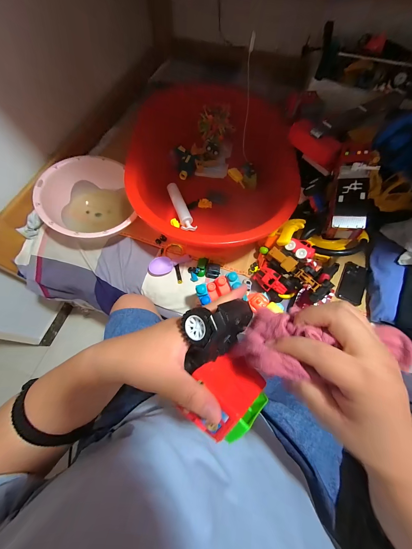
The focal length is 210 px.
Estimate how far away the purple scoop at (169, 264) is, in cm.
67.6
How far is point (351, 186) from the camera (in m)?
0.554
